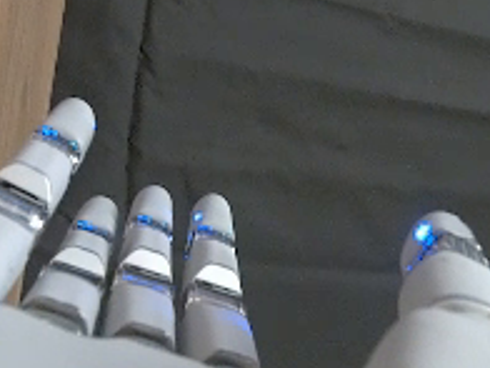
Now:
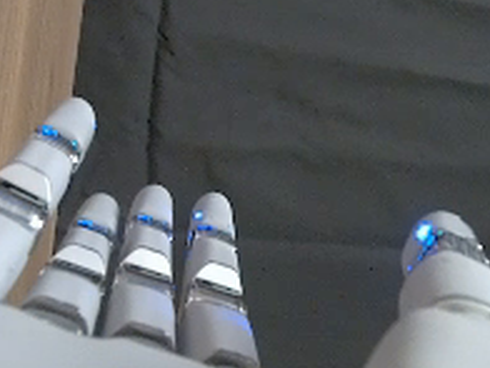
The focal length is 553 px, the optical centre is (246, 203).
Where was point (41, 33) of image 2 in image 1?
[12, 48]
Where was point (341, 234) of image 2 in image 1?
[322, 256]
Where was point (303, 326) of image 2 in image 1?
[283, 349]
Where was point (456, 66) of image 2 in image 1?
[437, 90]
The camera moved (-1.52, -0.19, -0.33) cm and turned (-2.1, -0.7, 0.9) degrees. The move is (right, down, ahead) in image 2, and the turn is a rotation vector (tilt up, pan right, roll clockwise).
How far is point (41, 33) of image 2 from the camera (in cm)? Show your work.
In image 1: (12, 48)
Lens distortion: small, but non-square pixels can throw off triangulation
Depth by eye ≈ 35.8 cm
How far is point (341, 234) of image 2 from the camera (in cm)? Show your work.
In image 1: (322, 256)
Lens distortion: small
Without the rotation = (322, 256) rotated by (2.1, 0.7, -0.9) degrees = (329, 234)
Parallax in x = 329 - 341 = -12 px
Pixels from centre = 329 - 246 = 83 px
Depth = (focal length · move right - pixels from centre · move ahead) / parallax = (553 · (-1.52) - 83 · (-0.33)) / (-12) = (-840.56 - (-27.39)) / (-12) = -813.17 / (-12) = 67.8 cm
